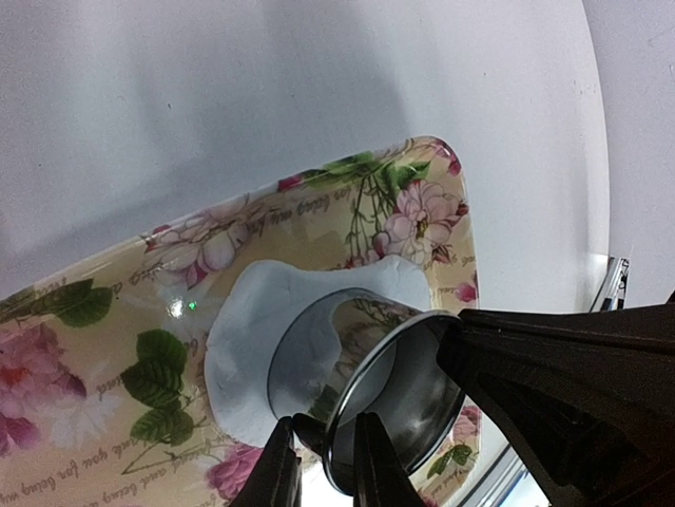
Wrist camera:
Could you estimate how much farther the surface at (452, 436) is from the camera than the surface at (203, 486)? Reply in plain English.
The front-to-back separation from the surface at (203, 486) back to the surface at (452, 436) is 0.10 meters.
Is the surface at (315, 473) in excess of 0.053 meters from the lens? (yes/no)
Yes
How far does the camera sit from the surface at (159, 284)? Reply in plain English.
The scene depth at the surface at (159, 284) is 0.09 meters.
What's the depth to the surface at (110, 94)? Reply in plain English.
The range from the camera to the surface at (110, 94) is 0.07 meters.
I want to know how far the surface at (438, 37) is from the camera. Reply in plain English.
Along the camera's viewing axis, the surface at (438, 37) is 0.14 meters out.
